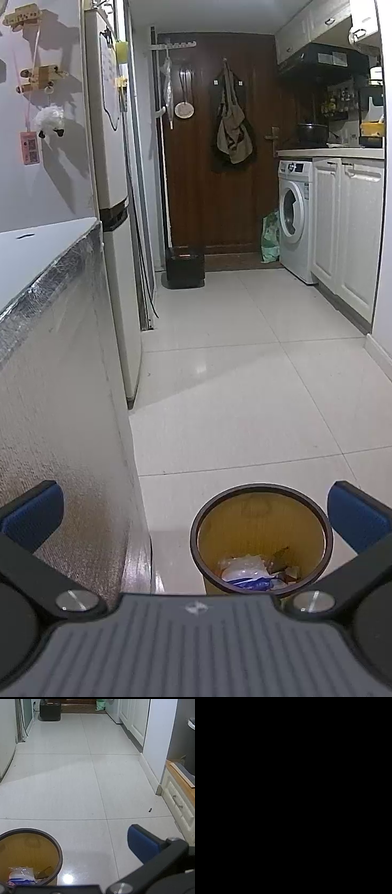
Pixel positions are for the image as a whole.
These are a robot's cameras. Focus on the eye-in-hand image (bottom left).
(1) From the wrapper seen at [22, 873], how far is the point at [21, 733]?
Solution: about 145.3 cm
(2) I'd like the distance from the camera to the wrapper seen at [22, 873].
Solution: about 73.1 cm
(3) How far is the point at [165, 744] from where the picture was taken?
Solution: about 126.6 cm
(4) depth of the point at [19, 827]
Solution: about 107.3 cm
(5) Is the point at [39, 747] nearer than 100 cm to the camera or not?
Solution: nope
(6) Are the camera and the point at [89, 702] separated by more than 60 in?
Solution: yep
